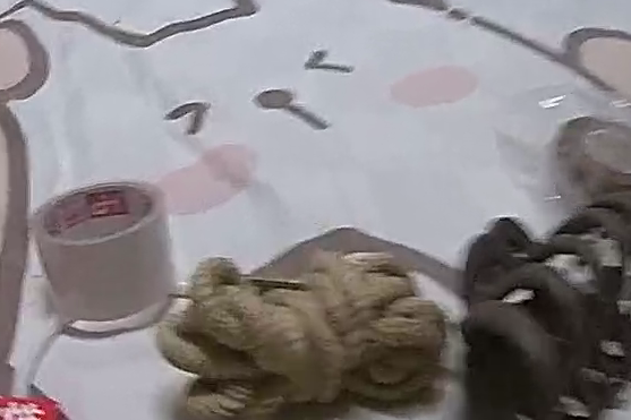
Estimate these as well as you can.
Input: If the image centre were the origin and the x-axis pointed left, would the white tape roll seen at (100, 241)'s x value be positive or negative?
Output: positive
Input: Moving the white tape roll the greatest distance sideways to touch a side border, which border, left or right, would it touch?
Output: right
